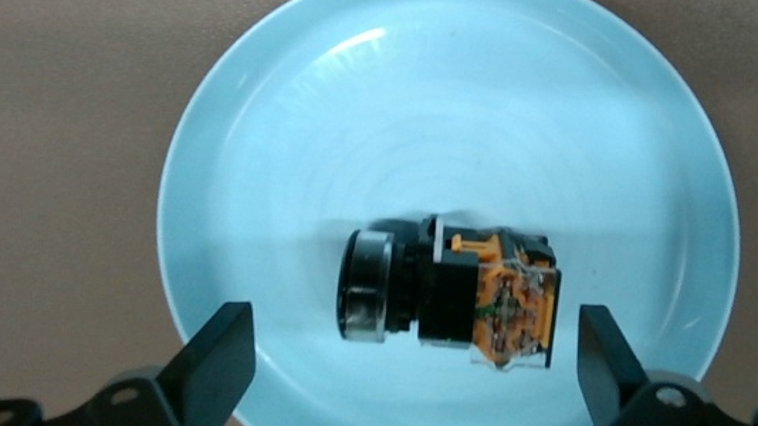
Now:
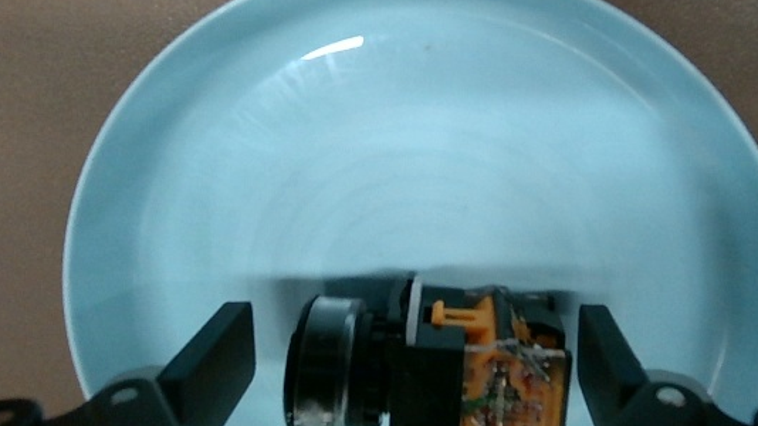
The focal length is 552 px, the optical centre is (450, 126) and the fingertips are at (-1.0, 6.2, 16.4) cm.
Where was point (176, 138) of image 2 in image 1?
[248, 102]
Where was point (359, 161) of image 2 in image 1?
[395, 123]
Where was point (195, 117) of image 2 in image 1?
[262, 86]
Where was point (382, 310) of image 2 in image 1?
[413, 240]
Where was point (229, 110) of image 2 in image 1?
[290, 80]
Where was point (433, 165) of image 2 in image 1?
[454, 128]
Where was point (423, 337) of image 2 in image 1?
[446, 257]
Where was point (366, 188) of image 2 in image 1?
[400, 144]
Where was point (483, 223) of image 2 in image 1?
[492, 176]
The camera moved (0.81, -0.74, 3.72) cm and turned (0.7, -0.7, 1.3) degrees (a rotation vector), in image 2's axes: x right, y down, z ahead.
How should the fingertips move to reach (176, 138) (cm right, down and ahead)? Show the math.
Match in image 1: (248, 102)
Lens distortion: small
Corrected for the turn = (248, 102) rotated by (-0.7, 0.7, -1.3) degrees = (255, 113)
Disparity in x = 255 - 176 = 79 px
Pixels from centre = 255 - 450 = -195 px
Depth = (focal length * move right - pixels from centre * move ahead) / disparity = (552 * 0.81 - (-195) * 3.72) / 79 = (447.12 - (-725.4)) / 79 = 1172.52 / 79 = 14.8 cm
Right of the camera = (x - centre x) * depth / focal length = (176 - 450) * 14.8 / 552 = -7.3 cm
Down from the camera = (y - centre y) * depth / focal length = (138 - 126) * 14.8 / 552 = 0.3 cm
Offset = (right, down, depth) - fingertips = (-7.3, 0.3, 14.8) - (-1.0, 6.2, 16.4) = (-6.3, -5.9, -1.6) cm
If I closed now, would that point be between the fingertips? no
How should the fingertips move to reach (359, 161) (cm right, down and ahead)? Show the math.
Match in image 1: (395, 123)
Lens distortion: small
Corrected for the turn = (395, 123) rotated by (-0.7, 0.7, -1.3) degrees = (402, 131)
Disparity in x = 402 - 359 = 43 px
Pixels from centre = 402 - 450 = -48 px
Depth = (focal length * move right - pixels from centre * move ahead) / disparity = (552 * 0.81 - (-48) * 3.72) / 43 = (447.12 - (-178.56)) / 43 = 625.68 / 43 = 14.6 cm
Right of the camera = (x - centre x) * depth / focal length = (359 - 450) * 14.6 / 552 = -2.4 cm
Down from the camera = (y - centre y) * depth / focal length = (161 - 126) * 14.6 / 552 = 0.9 cm
Offset = (right, down, depth) - fingertips = (-2.4, 0.9, 14.6) - (-1.0, 6.2, 16.4) = (-1.4, -5.3, -1.8) cm
If I closed now, would that point be between the fingertips? no
